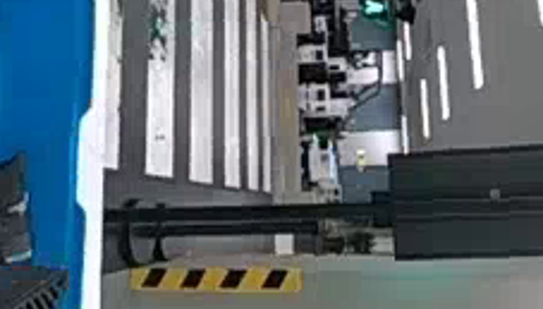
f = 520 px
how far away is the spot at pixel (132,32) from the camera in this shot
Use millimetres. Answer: Approximately 2536 millimetres.
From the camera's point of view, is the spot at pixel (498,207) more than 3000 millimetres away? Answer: nope
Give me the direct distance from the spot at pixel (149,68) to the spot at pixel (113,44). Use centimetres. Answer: ~41.8 centimetres
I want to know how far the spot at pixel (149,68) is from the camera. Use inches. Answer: I'd say 108.0 inches.
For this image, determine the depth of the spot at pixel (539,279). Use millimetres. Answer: Close to 2196 millimetres.
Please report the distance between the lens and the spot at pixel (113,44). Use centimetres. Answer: 233.3 centimetres from the camera.
